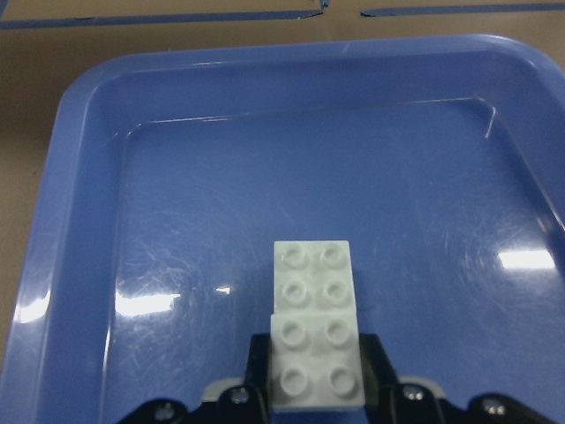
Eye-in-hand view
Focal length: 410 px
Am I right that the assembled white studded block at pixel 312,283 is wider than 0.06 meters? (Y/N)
N.
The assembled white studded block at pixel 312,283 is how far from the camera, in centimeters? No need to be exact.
16 centimeters.
